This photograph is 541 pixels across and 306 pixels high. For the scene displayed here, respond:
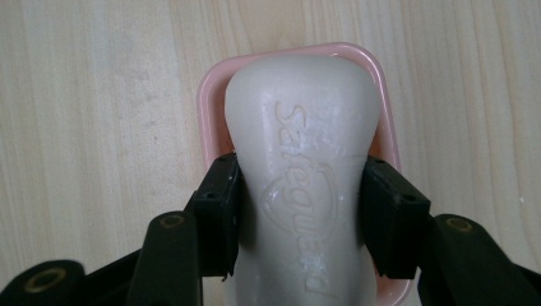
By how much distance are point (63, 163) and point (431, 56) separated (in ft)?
0.703

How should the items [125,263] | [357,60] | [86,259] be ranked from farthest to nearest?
[86,259] > [357,60] > [125,263]

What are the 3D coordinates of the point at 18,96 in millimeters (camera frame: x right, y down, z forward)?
(-141, -32, 154)

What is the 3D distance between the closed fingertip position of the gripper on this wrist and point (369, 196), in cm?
4.1

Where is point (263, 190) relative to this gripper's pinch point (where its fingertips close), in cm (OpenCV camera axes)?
(-1.0, 0.3, -4.2)

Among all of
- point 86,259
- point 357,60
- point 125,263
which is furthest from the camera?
point 86,259

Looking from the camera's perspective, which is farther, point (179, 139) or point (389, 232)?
point (179, 139)

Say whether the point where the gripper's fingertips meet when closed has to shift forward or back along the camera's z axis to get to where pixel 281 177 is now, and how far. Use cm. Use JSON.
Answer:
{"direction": "back", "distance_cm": 4.4}

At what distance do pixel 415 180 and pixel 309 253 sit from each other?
112 millimetres

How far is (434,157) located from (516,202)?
2.04 inches

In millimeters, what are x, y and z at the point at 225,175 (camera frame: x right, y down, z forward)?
(-12, 6, 76)

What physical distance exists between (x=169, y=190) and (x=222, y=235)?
0.096 m

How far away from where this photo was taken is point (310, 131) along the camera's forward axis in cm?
6.8

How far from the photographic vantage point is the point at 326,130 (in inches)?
2.69

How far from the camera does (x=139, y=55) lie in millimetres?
154

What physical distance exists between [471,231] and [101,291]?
0.267 feet

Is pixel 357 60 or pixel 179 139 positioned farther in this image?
pixel 179 139

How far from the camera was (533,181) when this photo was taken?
153 millimetres

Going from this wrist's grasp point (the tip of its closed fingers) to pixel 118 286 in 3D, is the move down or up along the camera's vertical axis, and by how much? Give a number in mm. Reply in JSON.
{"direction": "down", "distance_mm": 23}

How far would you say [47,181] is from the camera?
15.3cm

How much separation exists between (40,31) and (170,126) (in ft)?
0.301

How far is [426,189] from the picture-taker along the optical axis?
0.501 feet

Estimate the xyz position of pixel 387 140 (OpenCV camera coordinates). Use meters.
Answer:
(0.052, -0.005, 0.123)

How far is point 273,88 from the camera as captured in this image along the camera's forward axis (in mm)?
69

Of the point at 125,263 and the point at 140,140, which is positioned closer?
the point at 125,263

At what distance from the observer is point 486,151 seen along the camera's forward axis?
153 millimetres

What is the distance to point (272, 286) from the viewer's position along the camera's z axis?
68 mm
